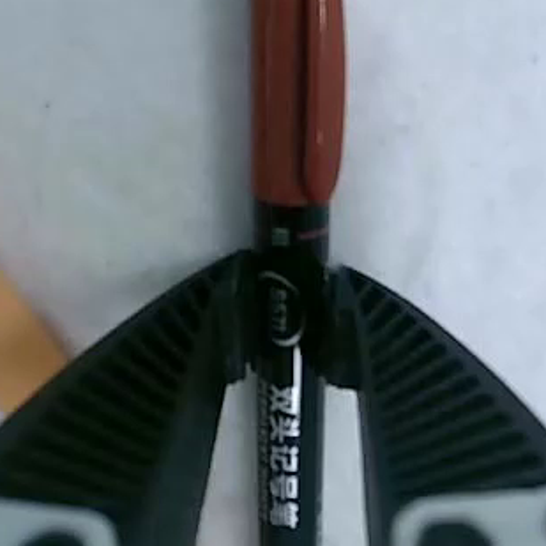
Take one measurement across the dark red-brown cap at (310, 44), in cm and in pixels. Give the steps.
Physical size ~ 1.3 cm
Edge pixels: (254, 45), (344, 44)
Size in the image = sqrt((344 - 254)**2 + (45 - 44)**2) = 90 px
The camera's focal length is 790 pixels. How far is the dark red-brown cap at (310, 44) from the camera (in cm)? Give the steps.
Distance = focal length * physical size / size in the image = 790 * 1.3 / 90 = 11.4 cm
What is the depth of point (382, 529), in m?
0.079
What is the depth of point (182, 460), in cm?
9.7
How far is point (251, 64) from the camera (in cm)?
11.8
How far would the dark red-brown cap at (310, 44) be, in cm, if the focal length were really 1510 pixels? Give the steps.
Distance = focal length * physical size / size in the image = 1510 * 1.3 / 90 = 21.8 cm
